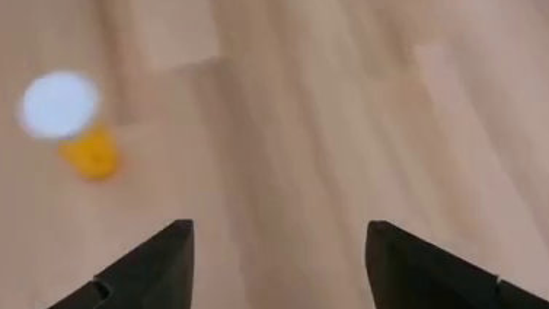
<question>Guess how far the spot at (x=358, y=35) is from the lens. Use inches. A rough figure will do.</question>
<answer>10</answer>
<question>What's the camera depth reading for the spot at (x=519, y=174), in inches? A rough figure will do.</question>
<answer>10</answer>
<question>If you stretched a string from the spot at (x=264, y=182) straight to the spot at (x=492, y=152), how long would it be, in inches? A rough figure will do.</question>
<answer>5</answer>
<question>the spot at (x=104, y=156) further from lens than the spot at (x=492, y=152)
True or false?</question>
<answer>False</answer>
